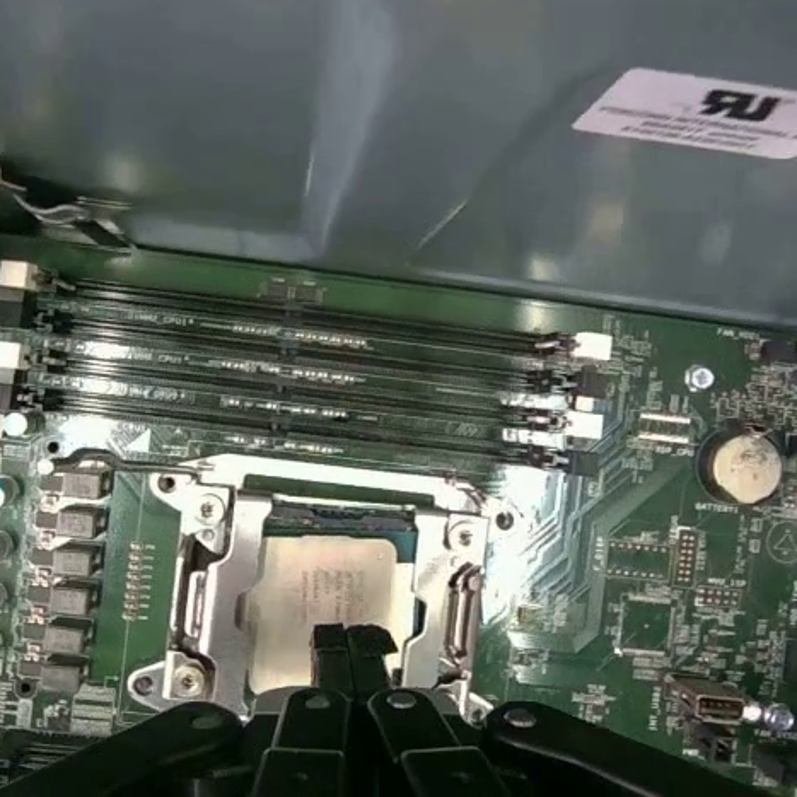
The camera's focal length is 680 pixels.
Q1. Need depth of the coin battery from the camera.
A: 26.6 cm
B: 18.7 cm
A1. B: 18.7 cm

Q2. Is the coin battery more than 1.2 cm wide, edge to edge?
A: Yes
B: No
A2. A: Yes

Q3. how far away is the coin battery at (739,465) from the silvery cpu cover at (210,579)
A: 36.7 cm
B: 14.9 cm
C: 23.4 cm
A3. B: 14.9 cm

